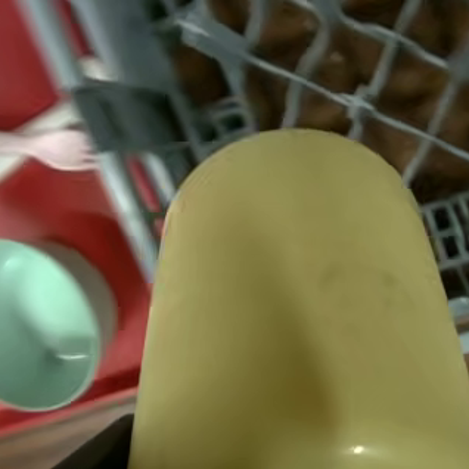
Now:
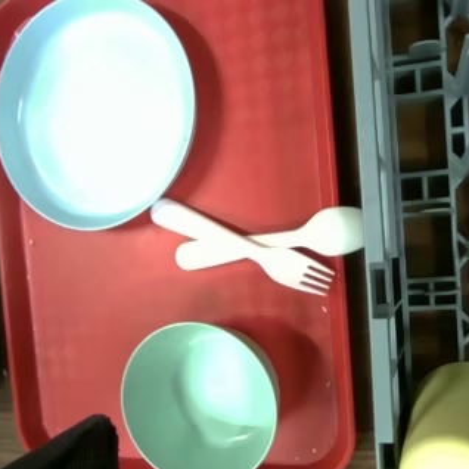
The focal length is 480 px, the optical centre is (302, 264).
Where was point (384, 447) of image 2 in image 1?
hidden
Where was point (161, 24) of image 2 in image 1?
out of view
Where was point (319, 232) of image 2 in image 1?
hidden
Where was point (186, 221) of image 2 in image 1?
out of view
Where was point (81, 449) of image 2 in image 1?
on the gripper
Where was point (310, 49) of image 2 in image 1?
out of view
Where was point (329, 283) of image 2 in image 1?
hidden
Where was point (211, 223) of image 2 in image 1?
out of view
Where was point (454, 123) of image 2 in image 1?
out of view
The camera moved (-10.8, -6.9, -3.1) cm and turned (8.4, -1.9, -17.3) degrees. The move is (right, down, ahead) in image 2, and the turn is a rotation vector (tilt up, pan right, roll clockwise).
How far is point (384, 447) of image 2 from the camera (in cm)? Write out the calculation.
Match in image 1: hidden, so can't triangulate
Depth by eye ≈ 25.4 cm
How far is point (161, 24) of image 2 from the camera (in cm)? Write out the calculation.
Match in image 1: out of view, so can't triangulate
Depth by eye ≈ 35.9 cm
